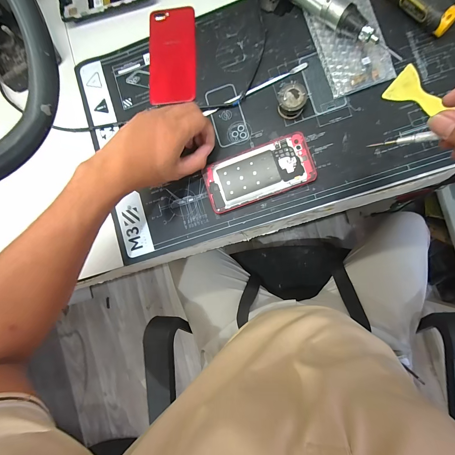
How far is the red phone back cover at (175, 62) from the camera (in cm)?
37.0
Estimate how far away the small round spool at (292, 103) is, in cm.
33.4
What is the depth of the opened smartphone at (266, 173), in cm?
34.5
